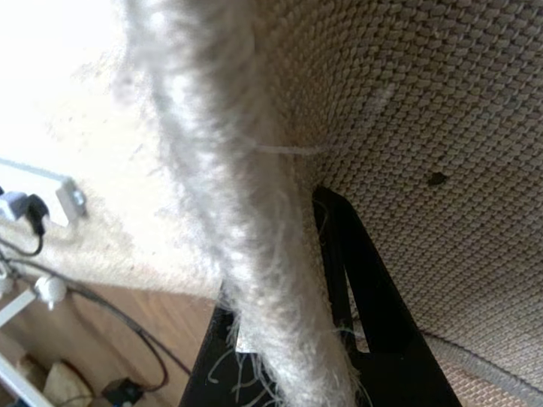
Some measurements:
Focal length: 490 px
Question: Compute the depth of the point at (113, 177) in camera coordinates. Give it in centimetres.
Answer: 52.8

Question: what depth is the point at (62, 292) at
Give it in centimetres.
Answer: 81.5

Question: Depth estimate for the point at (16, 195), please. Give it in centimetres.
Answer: 58.5

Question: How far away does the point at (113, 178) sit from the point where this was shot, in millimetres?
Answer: 527

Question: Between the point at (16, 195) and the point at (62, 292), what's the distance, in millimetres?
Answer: 283

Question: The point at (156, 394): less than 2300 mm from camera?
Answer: yes

